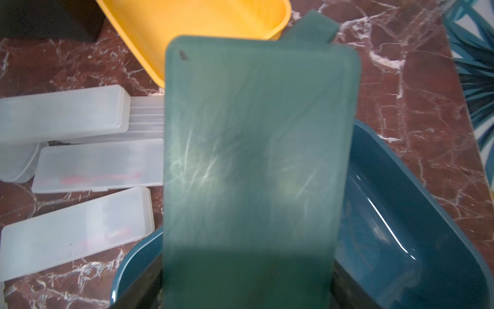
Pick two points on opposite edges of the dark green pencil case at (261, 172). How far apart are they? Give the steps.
Physical size ≈ 6.8 cm
Edge pixels: (164, 171), (346, 173)
Apparent size = √((346 - 164)² + (173 - 171)²) = 182 px
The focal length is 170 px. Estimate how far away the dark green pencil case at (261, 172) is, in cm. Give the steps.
Depth = focal length × physical size / apparent size = 170 × 6.8 / 182 = 6.4 cm
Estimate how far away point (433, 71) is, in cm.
32.9
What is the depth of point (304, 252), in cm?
6.8
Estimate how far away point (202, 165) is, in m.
0.065
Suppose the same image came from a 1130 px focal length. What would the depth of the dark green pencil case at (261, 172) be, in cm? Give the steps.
Depth = focal length × physical size / apparent size = 1130 × 6.8 / 182 = 42.2 cm
